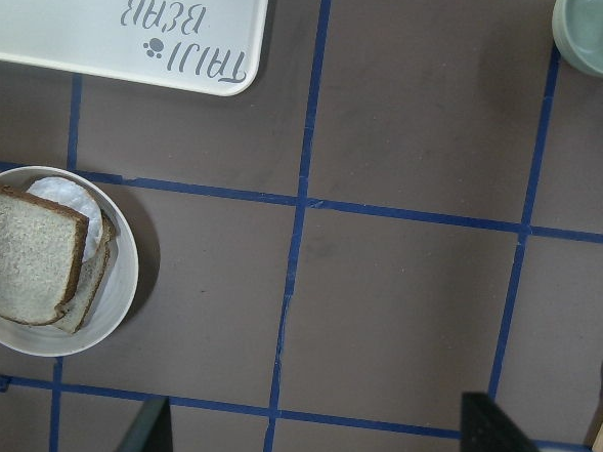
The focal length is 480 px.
how much further does the gripper need to advance to be level with the plate at column 123, row 296
Roughly is fine. Write numbers in words.
Thirteen inches.

Sideways adjustment for the plate at column 123, row 296? Roughly is fine. Write numbers in words.
Left seven inches.

